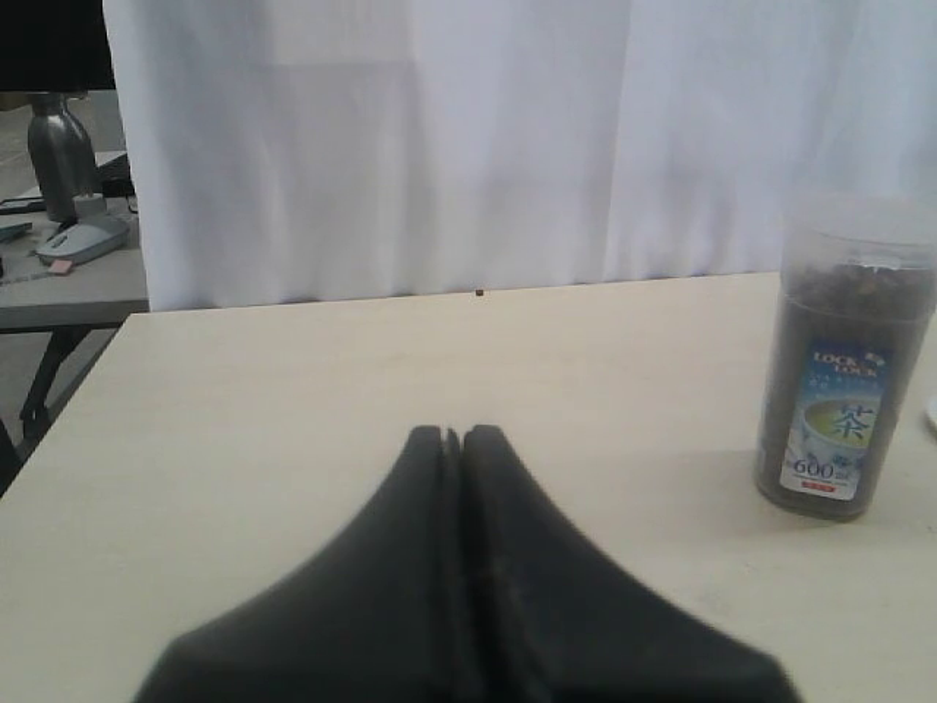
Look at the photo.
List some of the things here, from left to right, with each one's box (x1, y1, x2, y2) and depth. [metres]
black monitor: [0, 0, 114, 92]; 0.821 m
gray computer mouse: [37, 214, 129, 265]; 0.888 m
white curtain: [105, 0, 937, 309]; 0.613 m
clear plastic jar: [755, 195, 937, 520]; 0.344 m

